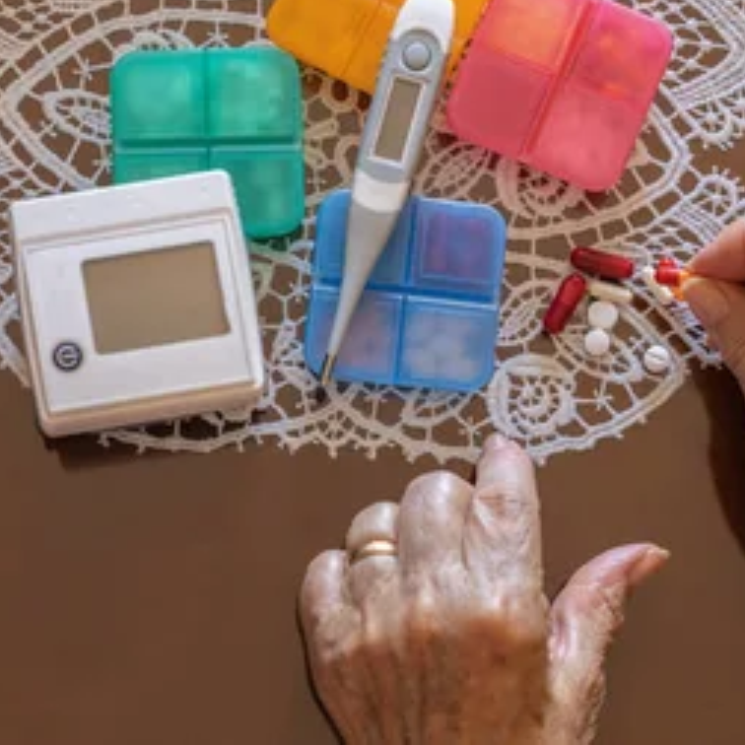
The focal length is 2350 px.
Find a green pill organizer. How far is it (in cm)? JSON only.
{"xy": [214, 125], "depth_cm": 73.3}
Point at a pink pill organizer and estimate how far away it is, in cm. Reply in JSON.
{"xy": [560, 78], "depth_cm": 74.0}
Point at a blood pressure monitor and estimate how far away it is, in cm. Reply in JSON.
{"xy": [137, 303], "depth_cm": 71.3}
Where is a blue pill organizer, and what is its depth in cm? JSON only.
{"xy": [415, 297], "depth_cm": 72.9}
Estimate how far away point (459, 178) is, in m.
0.749
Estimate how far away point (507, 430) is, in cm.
72.9
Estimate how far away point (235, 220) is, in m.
0.716
